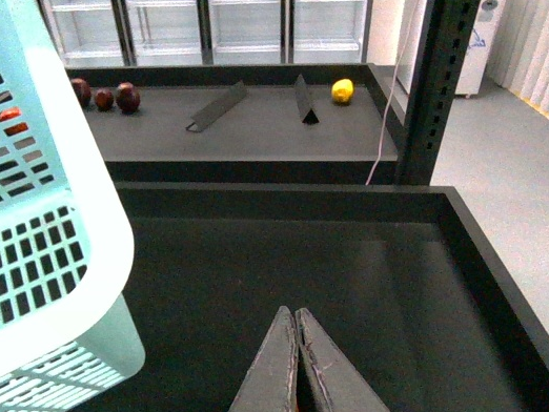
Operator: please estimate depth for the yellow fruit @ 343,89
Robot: 131.2 centimeters
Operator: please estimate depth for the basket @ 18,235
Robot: 37.1 centimeters
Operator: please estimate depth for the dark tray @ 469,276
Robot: 68.2 centimeters
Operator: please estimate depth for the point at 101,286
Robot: 15.5 centimeters
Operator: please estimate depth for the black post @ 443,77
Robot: 71.8 centimeters
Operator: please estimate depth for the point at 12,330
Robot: 14.6 centimeters
